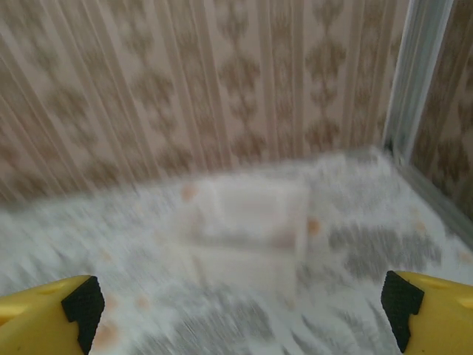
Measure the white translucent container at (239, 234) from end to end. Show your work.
True size ≈ 20.9 cm
Opposite edges: (173, 215), (307, 245)
Size in the image = √((307 - 173)² + (245 - 215)²) = 137 px
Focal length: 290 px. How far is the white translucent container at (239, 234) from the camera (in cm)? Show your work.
Depth = focal length · true size / size in the image = 290 · 20.9 / 137 = 44.2 cm
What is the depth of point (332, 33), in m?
0.441
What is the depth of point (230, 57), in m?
0.445
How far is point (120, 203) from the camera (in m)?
0.502
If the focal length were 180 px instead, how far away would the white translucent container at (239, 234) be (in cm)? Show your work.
Depth = focal length · true size / size in the image = 180 · 20.9 / 137 = 27.5 cm
